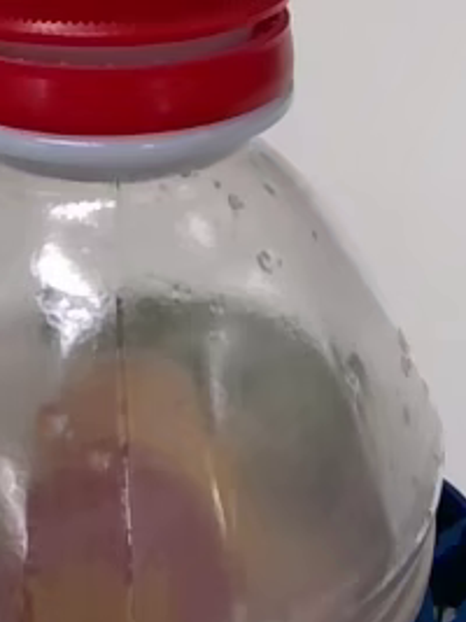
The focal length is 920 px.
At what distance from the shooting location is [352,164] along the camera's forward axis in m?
0.57

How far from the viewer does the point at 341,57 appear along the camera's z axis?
61.1 cm

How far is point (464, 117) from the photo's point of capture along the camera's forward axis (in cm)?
57.5

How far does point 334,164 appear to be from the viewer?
22.67 inches

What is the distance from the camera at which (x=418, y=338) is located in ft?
1.71
